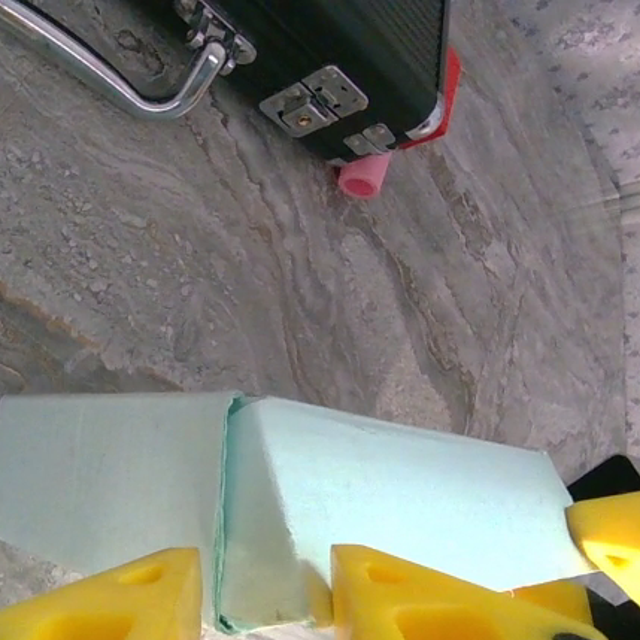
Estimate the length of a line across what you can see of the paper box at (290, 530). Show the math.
Actual size ≈ 3.9 cm
Edges: (290, 400), (290, 622)
Apparent size = 622 − 400 = 222 px
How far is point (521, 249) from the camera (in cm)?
48.0
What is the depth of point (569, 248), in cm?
57.1
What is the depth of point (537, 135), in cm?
53.3
